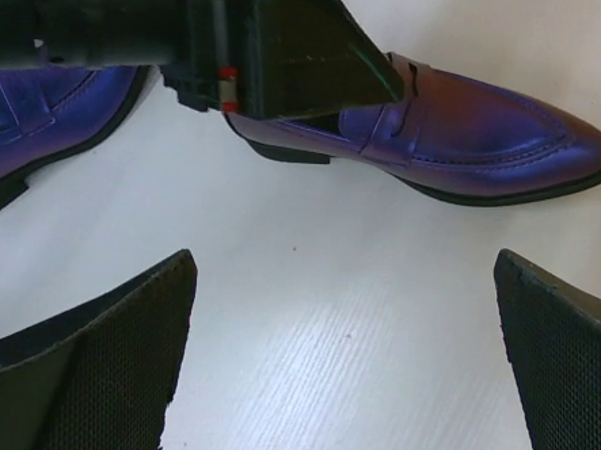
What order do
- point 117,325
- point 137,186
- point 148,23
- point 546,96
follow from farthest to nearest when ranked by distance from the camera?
1. point 137,186
2. point 546,96
3. point 148,23
4. point 117,325

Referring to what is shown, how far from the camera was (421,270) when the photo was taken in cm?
39.9

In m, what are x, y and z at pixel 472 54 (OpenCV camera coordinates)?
(0.146, -0.145, 0.430)

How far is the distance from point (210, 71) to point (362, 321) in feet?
0.79

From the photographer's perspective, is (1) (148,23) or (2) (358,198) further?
(2) (358,198)

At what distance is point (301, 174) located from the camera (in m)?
0.46

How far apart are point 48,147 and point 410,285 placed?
364 mm

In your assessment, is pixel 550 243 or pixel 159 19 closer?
pixel 159 19

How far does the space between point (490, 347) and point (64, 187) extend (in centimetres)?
42.2

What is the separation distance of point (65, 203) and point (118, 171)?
0.06m

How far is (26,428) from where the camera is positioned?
76 mm

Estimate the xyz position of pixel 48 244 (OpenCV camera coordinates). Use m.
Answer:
(-0.239, 0.018, 0.527)

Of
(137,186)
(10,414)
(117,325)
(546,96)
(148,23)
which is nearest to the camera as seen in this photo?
(10,414)

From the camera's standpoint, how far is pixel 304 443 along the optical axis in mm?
395

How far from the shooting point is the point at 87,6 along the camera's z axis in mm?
208

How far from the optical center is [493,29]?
43.0 cm

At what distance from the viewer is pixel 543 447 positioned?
111 millimetres

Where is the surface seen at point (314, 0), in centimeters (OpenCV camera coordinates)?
(0.6, -9.5, 21.8)

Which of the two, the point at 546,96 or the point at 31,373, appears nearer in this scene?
the point at 31,373

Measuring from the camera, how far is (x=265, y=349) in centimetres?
42.5

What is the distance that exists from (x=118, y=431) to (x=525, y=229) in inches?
13.45

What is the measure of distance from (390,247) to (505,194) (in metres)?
0.10

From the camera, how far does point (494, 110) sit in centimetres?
34.8
